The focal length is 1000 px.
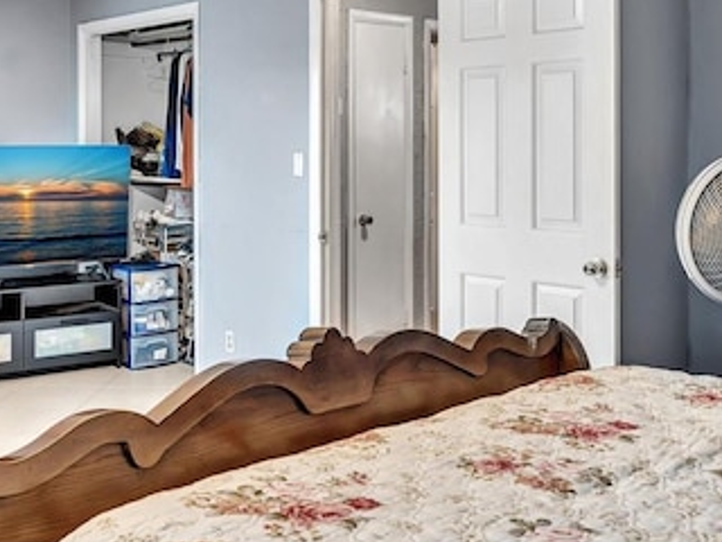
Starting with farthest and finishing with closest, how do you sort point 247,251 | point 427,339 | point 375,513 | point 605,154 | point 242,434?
1. point 247,251
2. point 605,154
3. point 427,339
4. point 242,434
5. point 375,513

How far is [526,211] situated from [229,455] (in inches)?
78.2

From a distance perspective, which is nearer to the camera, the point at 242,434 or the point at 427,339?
the point at 242,434

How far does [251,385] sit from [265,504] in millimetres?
358

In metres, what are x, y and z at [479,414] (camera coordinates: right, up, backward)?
(0.23, -0.28, -2.04)

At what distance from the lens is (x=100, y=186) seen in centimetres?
575

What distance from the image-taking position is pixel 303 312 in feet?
15.1

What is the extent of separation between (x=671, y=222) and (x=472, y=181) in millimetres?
722

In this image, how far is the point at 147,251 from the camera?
6.25m

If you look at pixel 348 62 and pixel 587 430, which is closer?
pixel 587 430

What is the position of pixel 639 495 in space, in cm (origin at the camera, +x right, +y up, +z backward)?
(42, -34, -160)

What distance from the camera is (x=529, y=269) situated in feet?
11.5

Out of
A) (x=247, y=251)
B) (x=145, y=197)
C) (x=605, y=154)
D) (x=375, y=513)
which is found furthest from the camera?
(x=145, y=197)

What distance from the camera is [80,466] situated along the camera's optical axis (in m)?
1.54

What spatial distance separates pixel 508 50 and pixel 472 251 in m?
0.73

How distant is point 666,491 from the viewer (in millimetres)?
1632

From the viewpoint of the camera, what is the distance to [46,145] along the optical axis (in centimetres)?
577

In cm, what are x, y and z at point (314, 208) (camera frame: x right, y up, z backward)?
(-21, 28, -447)

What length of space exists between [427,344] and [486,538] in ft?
2.66

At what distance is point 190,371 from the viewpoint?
18.8ft

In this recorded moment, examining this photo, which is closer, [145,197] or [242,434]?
[242,434]

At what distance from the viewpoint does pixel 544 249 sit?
3457mm

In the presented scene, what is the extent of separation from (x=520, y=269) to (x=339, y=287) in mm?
1510
